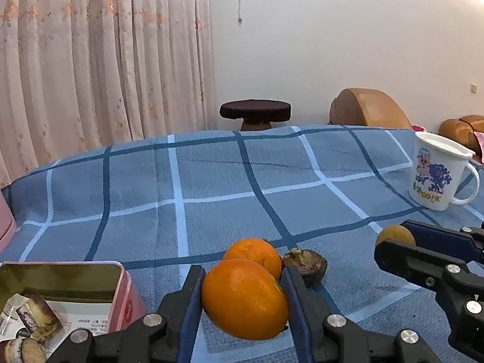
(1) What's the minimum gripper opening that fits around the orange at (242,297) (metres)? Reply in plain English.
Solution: To grasp the orange at (242,297), the gripper must open about 0.032 metres.
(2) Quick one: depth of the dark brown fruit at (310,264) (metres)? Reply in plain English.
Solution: The z-distance from the camera to the dark brown fruit at (310,264) is 0.193 metres.
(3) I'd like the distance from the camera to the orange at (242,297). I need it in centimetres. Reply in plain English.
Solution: The depth of the orange at (242,297) is 9.5 centimetres.
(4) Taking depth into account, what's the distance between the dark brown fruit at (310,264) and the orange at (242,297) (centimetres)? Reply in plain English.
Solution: distance from the dark brown fruit at (310,264) to the orange at (242,297) is roughly 11.3 centimetres
